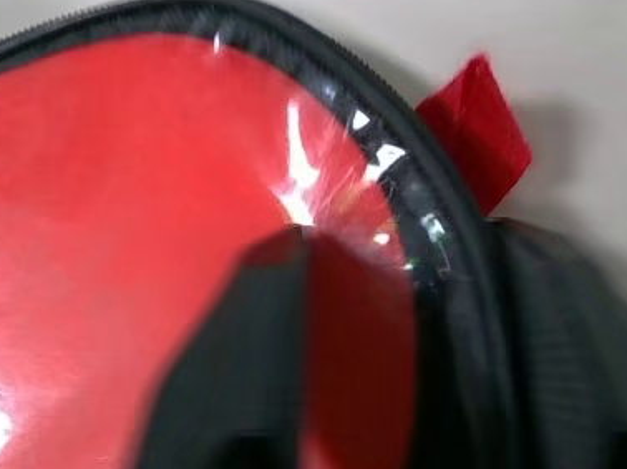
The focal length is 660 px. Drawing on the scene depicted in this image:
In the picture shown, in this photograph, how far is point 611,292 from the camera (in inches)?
2.86

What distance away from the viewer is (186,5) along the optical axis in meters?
0.126

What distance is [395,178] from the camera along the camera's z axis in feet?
0.308

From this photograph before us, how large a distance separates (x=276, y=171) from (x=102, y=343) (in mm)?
41

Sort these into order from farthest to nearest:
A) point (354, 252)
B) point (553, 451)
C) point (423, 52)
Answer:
point (423, 52), point (354, 252), point (553, 451)

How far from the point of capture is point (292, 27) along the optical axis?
4.49 inches

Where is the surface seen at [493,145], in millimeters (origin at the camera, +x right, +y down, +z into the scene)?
(28, -14, 100)

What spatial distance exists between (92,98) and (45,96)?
0.012m

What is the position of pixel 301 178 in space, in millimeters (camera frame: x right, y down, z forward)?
(-2, -9, 105)

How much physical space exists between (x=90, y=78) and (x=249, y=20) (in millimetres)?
36

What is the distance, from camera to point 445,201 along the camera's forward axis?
8.8 cm

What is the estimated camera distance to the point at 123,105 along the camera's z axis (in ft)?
0.407

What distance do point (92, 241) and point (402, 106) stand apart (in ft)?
0.197

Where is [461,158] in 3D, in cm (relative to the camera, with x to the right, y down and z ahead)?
(2.3, -1.2, 10.0)

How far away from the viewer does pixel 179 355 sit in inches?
2.80

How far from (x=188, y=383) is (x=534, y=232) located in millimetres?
48

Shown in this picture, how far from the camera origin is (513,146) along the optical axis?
0.327 feet

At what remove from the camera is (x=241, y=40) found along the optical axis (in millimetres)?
117

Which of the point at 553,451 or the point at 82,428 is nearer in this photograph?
the point at 553,451

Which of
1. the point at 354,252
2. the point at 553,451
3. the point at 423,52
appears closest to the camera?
the point at 553,451

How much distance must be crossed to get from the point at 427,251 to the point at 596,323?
1.00 inches

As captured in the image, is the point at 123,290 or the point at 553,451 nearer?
the point at 553,451

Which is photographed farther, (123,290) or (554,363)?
(123,290)
